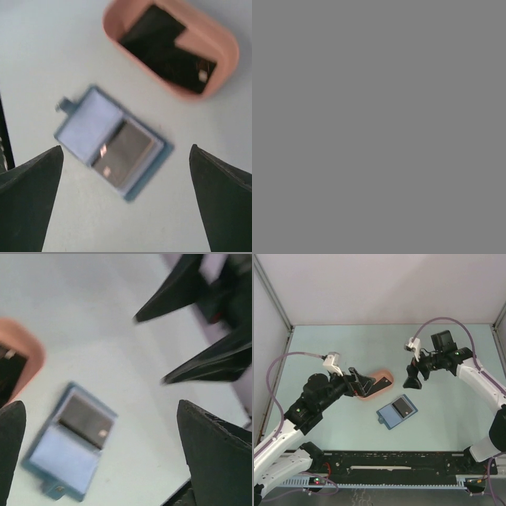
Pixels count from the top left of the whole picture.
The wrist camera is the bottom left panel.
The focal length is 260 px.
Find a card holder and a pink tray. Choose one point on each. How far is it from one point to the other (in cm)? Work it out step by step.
Card holder: at (71, 447), depth ≈ 38.9 cm
Pink tray: at (33, 343), depth ≈ 39.3 cm
Gap in the image plane ≈ 16.6 cm
Depth gap = 39.3 - 38.9 = 0.4 cm
Straight-line distance = √(gap in the image plane² + depth gap²) = √(16.6² + 0.4²) = 16.6 cm
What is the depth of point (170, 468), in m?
0.49
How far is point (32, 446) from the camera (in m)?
0.37
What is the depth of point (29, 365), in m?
0.41
